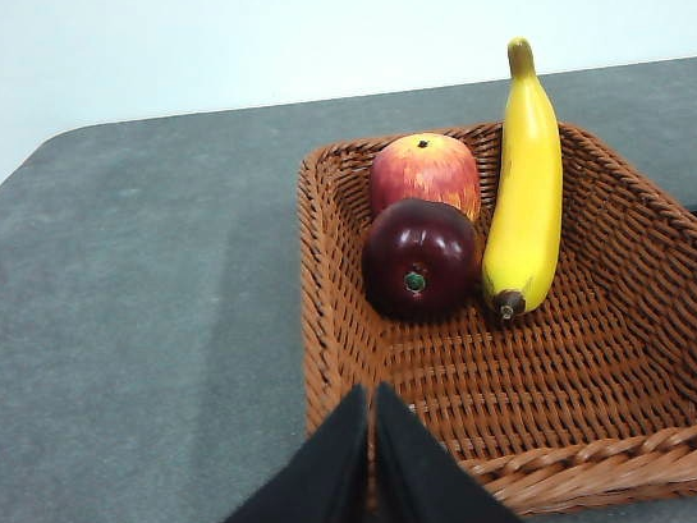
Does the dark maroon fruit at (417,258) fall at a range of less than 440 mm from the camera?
Yes
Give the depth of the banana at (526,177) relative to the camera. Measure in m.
The range from the camera to the banana at (526,177) is 0.344 m.
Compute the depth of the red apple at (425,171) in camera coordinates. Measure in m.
The distance from the camera to the red apple at (425,171) is 0.334 m.
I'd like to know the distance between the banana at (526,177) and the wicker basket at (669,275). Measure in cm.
The banana at (526,177) and the wicker basket at (669,275) sit about 10.0 cm from each other.
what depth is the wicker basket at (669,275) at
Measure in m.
From the lens, the wicker basket at (669,275) is about 0.279 m away.
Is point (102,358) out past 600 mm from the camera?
No
